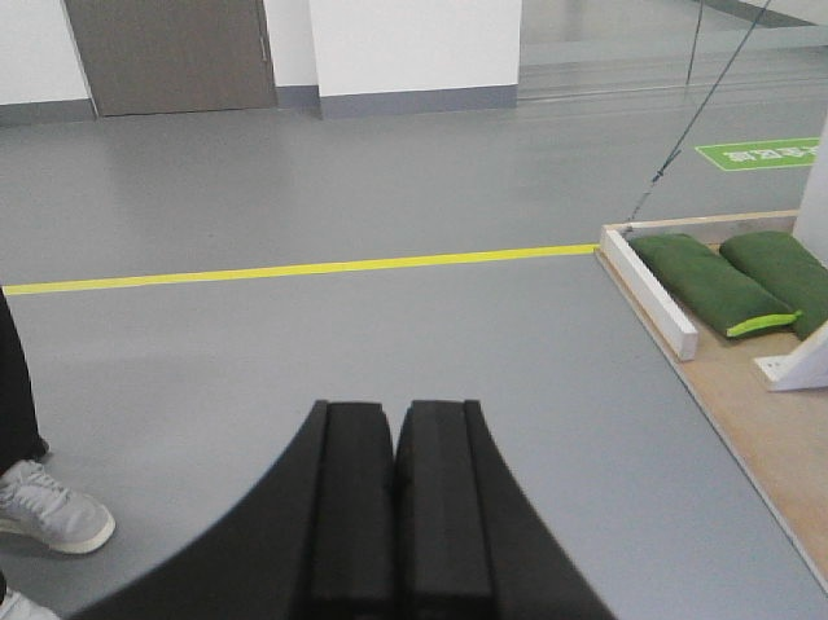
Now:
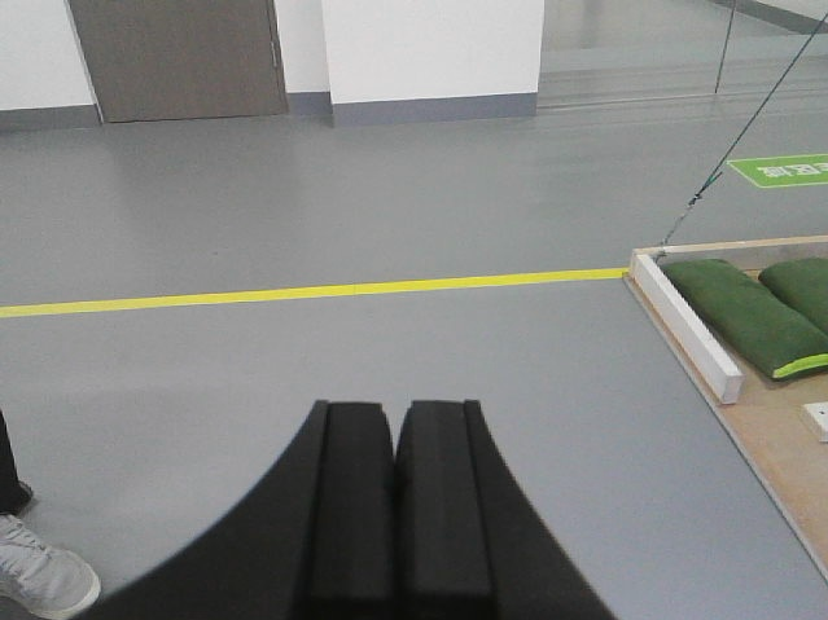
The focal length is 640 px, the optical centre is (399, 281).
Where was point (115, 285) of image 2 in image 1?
[117, 265]
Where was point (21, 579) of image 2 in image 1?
[42, 515]
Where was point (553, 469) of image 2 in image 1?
[526, 418]
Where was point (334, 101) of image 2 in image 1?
[323, 94]
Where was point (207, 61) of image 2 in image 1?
[199, 56]
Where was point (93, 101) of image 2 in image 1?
[88, 96]
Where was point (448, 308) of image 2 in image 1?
[432, 282]
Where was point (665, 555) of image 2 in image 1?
[624, 487]
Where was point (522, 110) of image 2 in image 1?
[503, 102]
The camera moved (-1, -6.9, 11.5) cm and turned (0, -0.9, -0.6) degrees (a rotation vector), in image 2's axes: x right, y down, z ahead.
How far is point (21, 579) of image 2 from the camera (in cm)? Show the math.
Match in image 1: (42, 515)
Lens distortion: small
With the camera's turn undone = (42, 515) rotated by (0, 0.9, 0.6) degrees = (53, 509)
Parallax in y = 509 - 579 = -70 px
Pixels from centre = 509 - 281 = 228 px
Depth = (focal length * move down - pixels from centre * move ahead) / parallax = (640 * (-6.9) - 228 * 11.5) / (-70) = (-4416 - 2622) / (-70) = -7038 / (-70) = 100.5 cm
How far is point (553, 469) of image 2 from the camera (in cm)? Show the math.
Match in image 1: (526, 418)
Lens distortion: small
With the camera's turn undone = (526, 418) rotated by (0, 0.9, 0.6) degrees = (535, 420)
Parallax in y = 420 - 469 = -49 px
Pixels from centre = 420 - 281 = 139 px
Depth = (focal length * move down - pixels from centre * move ahead) / parallax = (640 * (-6.9) - 139 * 11.5) / (-49) = (-4416 - 1598.5) / (-49) = -6014.5 / (-49) = 122.7 cm
